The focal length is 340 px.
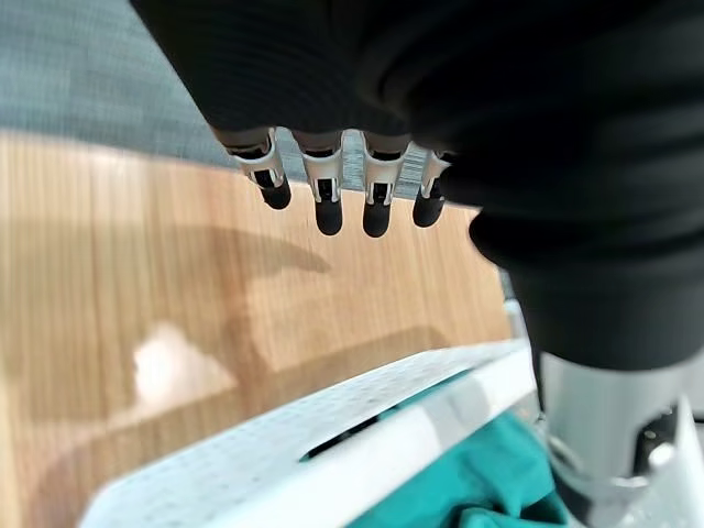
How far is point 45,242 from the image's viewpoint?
149 millimetres

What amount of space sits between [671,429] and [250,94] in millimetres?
105

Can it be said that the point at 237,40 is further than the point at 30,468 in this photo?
No

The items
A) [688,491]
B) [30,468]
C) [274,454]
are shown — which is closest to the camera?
[274,454]

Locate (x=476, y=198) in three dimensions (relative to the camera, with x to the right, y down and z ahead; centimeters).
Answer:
(2.1, -1.5, 6.0)

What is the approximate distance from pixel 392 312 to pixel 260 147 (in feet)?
0.523

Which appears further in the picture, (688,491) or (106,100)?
(106,100)

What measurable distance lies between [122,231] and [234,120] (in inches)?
4.71

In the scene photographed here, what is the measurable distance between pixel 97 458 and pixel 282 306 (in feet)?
0.352

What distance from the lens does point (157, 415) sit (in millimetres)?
159

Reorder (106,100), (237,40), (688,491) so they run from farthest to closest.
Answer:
(106,100), (688,491), (237,40)

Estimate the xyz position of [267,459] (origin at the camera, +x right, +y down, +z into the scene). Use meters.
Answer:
(-0.029, 0.054, 0.107)

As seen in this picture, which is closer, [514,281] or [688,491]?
[514,281]

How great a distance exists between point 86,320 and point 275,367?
91mm

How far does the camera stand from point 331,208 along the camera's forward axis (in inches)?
6.62

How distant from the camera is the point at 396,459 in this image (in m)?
0.104

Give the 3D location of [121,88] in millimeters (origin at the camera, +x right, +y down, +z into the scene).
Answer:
(-394, -325, 570)

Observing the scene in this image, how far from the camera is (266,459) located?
10.8 cm

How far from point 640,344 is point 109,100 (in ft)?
2.428

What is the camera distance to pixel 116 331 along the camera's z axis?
15.7 cm

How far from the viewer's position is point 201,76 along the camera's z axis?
70 millimetres

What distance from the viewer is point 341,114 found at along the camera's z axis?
0.253 ft

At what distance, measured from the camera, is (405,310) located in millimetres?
262
